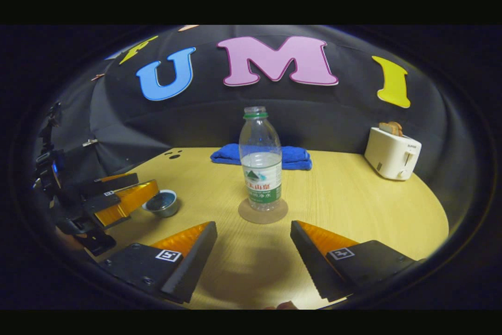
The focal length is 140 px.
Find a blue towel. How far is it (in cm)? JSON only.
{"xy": [295, 156], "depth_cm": 43.4}
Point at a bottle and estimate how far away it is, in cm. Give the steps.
Position in the image: (260, 151)
Opposite edges: (241, 161), (282, 155)
Apparent span = √((282 - 241)² + (161 - 155)²) = 41 px
Physical span ≈ 6.1 cm
Distance from the camera = focal length × physical span / apparent span = 140 × 6.1 / 41 = 20.8 cm
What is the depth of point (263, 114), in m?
0.174
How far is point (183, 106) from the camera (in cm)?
44.7
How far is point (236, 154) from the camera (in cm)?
48.2
